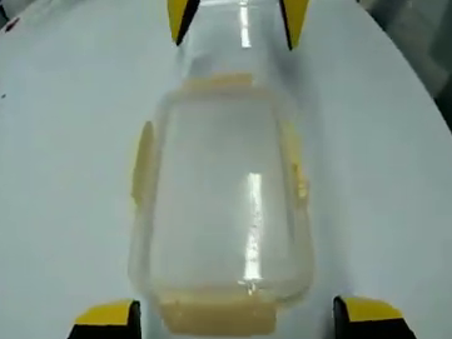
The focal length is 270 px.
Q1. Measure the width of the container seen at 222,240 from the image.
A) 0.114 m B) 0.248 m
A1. A)

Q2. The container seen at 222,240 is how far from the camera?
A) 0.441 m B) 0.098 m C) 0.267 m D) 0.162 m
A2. D)

